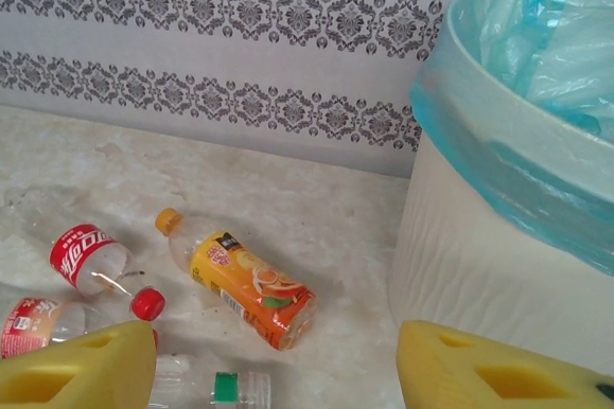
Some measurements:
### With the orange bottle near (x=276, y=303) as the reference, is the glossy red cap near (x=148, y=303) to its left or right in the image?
left

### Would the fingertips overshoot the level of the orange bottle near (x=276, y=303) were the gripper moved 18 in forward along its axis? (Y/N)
Y

